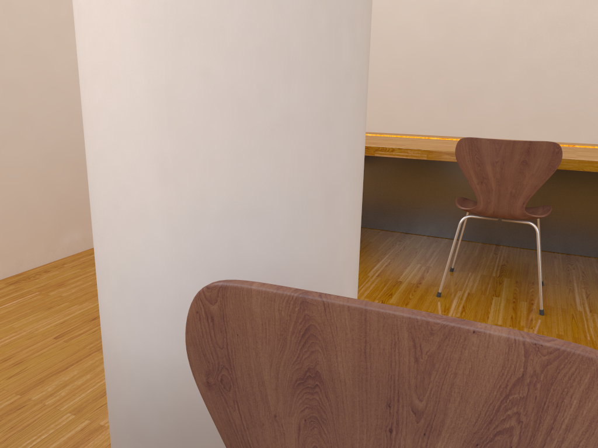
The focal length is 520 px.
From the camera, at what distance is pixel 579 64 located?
4187 mm

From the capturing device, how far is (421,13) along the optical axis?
4.59 meters

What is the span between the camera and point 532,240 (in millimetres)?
2939

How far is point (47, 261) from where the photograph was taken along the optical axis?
2.57m

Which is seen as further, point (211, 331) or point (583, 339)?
point (583, 339)

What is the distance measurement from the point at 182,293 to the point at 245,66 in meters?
0.29

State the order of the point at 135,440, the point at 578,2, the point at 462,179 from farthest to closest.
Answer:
the point at 578,2, the point at 462,179, the point at 135,440

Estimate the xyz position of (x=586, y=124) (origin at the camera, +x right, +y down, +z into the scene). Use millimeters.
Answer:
(2364, -820, 4265)

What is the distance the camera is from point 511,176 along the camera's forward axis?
203cm

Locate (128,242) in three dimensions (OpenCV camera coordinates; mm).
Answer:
(-223, 24, 677)

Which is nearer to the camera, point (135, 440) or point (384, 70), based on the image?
point (135, 440)

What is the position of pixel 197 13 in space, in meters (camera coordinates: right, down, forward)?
(-0.11, -0.24, 0.58)

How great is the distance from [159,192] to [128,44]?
177mm

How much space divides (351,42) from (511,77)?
167 inches

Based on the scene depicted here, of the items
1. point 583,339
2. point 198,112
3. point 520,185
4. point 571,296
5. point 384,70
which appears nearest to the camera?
point 198,112

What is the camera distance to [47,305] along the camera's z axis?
2.08 metres

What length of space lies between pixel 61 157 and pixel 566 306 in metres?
2.44

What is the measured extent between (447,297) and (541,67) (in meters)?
2.96

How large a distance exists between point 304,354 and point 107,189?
0.37 meters

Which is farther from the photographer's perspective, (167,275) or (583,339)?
(583,339)

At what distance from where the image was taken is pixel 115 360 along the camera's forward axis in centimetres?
76

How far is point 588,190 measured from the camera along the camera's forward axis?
2.76 metres

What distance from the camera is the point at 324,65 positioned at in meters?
0.64
